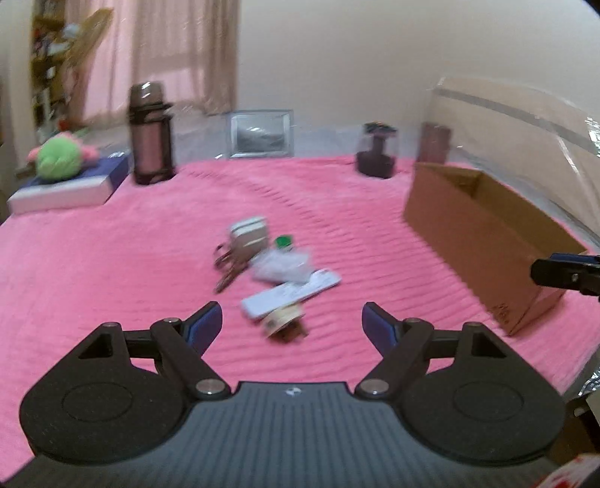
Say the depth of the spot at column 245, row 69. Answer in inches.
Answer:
48.9 inches
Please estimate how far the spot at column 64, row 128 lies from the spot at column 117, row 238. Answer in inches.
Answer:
77.9 inches
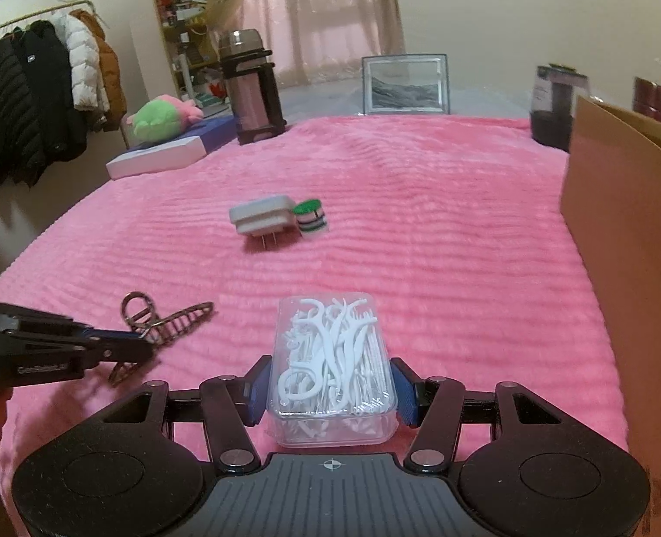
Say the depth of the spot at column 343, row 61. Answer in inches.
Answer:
72.0 inches
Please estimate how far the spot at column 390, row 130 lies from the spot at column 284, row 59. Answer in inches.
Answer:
72.8 inches
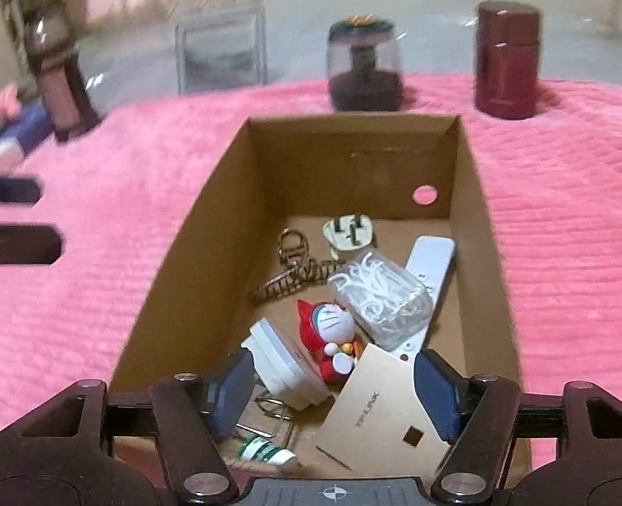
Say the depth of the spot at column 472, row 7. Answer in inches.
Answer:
47.5 inches
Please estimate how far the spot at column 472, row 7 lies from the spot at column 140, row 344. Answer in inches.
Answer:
56.4 inches
